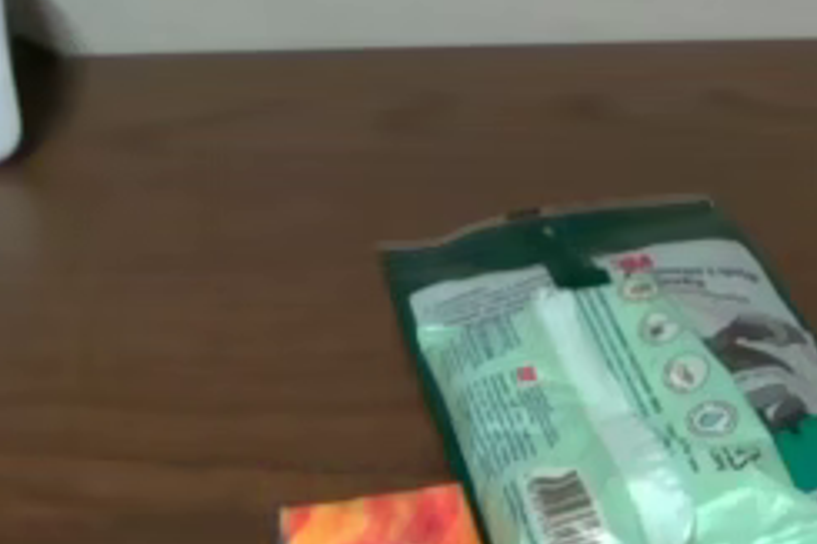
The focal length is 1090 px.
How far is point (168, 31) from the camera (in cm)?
62.3
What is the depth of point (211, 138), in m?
0.531
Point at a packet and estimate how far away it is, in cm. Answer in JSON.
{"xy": [641, 508], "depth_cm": 25.8}
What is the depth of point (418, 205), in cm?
47.0
